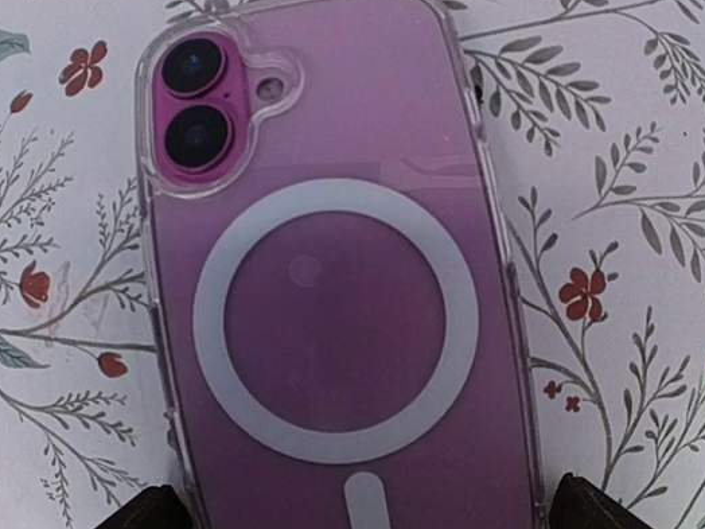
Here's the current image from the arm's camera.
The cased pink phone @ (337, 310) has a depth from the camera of 9.6 centimeters.
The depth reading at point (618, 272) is 9.7 centimeters.
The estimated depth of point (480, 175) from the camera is 9.9 centimeters.
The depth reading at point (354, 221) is 9.8 centimeters.
